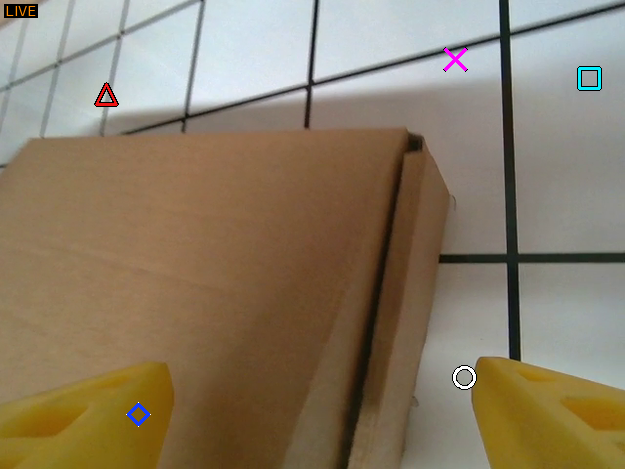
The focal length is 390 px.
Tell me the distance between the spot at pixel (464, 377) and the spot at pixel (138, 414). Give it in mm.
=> 120
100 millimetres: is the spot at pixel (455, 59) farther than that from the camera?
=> yes
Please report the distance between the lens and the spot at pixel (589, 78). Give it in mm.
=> 150
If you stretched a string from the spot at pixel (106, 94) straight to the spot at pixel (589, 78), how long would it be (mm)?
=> 339
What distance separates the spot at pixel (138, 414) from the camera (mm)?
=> 78
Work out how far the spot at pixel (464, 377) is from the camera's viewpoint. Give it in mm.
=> 150
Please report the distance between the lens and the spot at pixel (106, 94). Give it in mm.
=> 325
